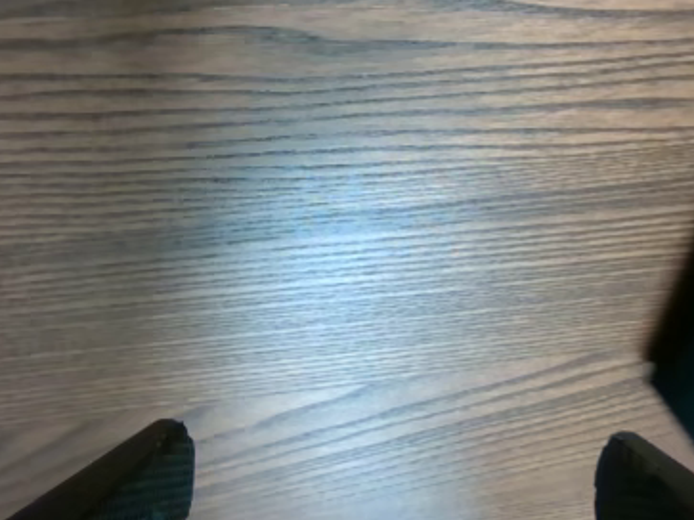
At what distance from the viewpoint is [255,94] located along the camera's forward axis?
0.194 metres

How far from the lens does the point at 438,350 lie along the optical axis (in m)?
0.269

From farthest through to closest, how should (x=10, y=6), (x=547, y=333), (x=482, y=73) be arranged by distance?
(x=547, y=333) > (x=482, y=73) > (x=10, y=6)

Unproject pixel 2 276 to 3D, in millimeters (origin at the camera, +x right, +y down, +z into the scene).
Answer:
(-119, 5, 226)

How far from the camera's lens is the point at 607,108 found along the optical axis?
206mm

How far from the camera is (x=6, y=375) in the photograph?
10.01 inches

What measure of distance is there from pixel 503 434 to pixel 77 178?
0.225m

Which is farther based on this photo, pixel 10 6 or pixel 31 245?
pixel 31 245

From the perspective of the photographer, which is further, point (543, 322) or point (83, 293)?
point (543, 322)

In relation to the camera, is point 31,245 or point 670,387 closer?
point 31,245

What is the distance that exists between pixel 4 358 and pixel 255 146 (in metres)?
0.132

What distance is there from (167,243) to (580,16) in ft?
0.519

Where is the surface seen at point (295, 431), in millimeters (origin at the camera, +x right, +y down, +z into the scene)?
(-23, 78, 290)

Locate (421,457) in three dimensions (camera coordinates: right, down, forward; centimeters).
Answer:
(3.8, 9.9, 31.2)

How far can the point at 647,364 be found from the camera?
288 millimetres

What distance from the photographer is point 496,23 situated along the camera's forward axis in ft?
0.611

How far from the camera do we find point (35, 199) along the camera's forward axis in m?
0.210

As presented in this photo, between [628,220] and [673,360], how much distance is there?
0.299ft

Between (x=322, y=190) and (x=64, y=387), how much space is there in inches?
5.36

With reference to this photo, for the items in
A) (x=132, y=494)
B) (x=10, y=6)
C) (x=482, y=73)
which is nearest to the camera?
(x=132, y=494)

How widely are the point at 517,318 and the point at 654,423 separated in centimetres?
12.1

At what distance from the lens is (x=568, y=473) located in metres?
0.335

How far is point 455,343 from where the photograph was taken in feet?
0.876
